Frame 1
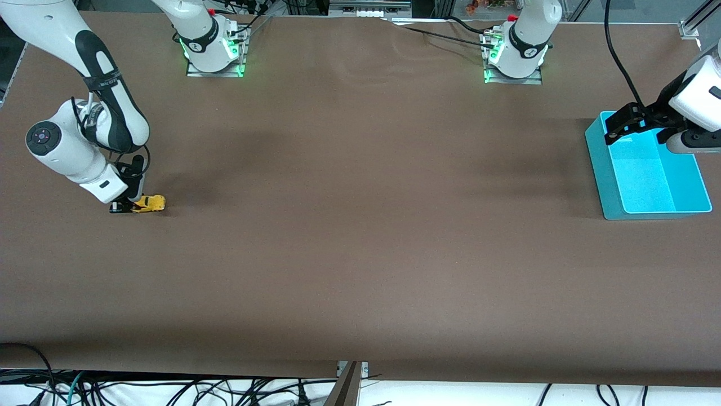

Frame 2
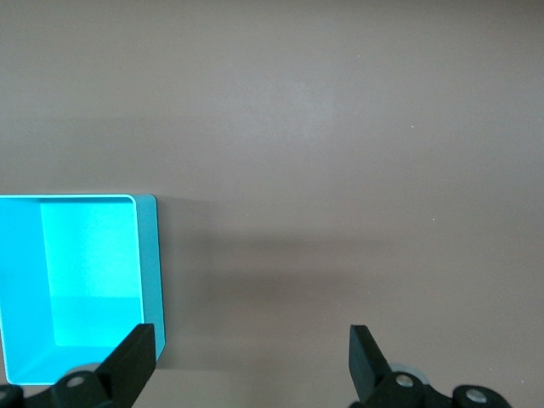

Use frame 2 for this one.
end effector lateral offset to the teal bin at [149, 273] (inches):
left by 8.0
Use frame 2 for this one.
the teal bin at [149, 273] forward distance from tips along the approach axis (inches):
15.3
